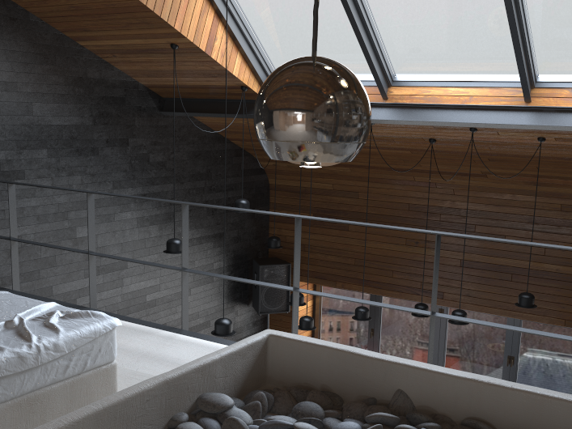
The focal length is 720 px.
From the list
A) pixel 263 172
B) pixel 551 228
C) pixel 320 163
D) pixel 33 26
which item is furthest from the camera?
pixel 263 172

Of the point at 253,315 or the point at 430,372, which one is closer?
the point at 430,372

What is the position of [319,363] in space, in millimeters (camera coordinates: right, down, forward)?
(142, 638, 3037)

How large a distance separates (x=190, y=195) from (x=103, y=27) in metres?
2.63

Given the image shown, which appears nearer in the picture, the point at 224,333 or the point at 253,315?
the point at 224,333

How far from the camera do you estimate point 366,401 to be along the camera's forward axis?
9.39ft

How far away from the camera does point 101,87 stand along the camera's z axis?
24.1ft

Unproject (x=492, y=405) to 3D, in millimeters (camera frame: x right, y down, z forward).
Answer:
(772, 712, 2634)

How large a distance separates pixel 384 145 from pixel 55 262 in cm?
367

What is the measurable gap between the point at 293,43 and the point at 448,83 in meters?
1.53

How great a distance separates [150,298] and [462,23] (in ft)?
14.9

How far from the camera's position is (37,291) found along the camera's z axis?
6885 mm

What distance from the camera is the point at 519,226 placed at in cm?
830

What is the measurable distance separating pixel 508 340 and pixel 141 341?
5667 mm

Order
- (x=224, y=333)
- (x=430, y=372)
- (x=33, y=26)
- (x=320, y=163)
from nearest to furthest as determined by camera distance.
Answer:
(x=320, y=163) < (x=430, y=372) < (x=224, y=333) < (x=33, y=26)

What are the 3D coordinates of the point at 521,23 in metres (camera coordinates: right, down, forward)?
(1.79, -1.46, 5.51)

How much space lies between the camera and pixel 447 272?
882 centimetres

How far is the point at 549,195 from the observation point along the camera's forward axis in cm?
796

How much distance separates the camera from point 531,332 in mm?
3805

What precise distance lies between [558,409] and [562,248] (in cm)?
135

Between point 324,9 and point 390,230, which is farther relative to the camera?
point 390,230

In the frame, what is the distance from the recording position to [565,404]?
2.49 metres

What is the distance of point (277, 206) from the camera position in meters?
10.1
